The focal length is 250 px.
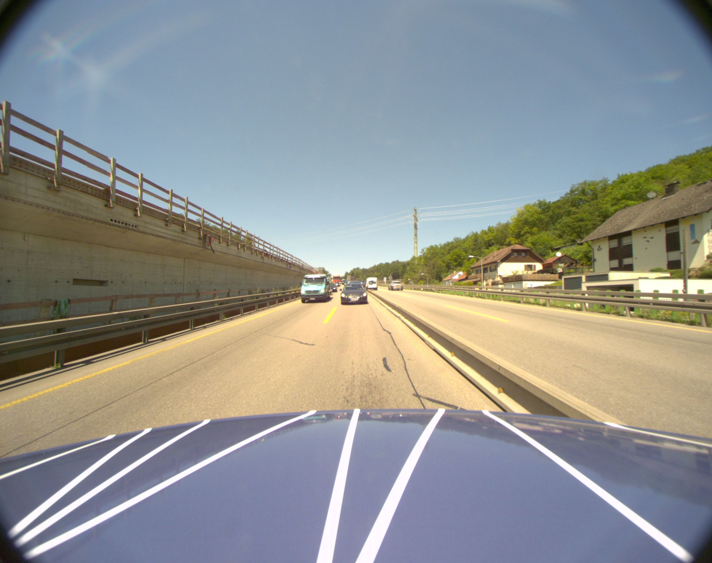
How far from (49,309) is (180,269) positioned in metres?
7.70

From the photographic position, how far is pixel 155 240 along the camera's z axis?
424 inches

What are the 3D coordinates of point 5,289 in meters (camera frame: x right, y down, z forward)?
(-9.64, 0.13, 6.84)

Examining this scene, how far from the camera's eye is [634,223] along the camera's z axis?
104 feet

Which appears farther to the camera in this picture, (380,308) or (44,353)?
(380,308)

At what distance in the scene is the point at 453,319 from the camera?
10250mm

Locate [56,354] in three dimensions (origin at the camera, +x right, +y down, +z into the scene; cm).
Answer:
(-560, 130, 466)

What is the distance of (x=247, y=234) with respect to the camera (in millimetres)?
20096

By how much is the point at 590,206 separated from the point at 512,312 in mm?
92843

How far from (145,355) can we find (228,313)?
15.5 feet

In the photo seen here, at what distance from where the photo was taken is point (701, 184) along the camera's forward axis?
2840cm

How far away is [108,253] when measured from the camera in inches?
383

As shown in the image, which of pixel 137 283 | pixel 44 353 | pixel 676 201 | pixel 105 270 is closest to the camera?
pixel 44 353

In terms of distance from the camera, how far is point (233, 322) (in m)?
11.2

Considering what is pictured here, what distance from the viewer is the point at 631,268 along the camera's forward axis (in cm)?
3185

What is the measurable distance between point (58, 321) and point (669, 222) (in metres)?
48.2

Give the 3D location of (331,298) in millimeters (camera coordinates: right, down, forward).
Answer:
(-2602, 1431, 24885)

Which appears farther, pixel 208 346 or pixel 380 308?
pixel 380 308

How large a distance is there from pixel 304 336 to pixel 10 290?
26.8 ft

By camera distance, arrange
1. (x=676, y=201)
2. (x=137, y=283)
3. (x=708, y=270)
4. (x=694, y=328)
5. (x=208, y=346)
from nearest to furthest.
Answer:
(x=208, y=346)
(x=694, y=328)
(x=137, y=283)
(x=708, y=270)
(x=676, y=201)

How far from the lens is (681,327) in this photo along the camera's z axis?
7820 millimetres

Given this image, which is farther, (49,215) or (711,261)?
(711,261)

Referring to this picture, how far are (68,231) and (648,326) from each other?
1849cm
